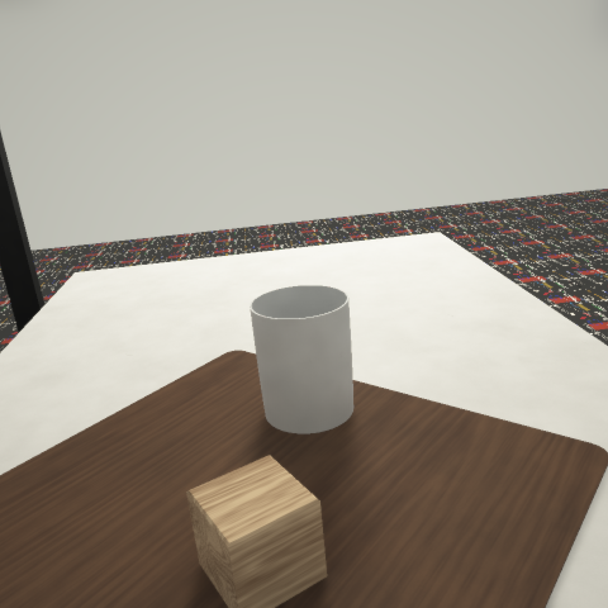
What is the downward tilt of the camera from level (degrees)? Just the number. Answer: 20
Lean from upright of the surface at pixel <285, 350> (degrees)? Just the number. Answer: 0
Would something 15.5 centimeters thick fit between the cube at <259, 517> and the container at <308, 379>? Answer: no
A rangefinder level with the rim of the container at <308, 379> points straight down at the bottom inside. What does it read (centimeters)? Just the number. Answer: 8.9
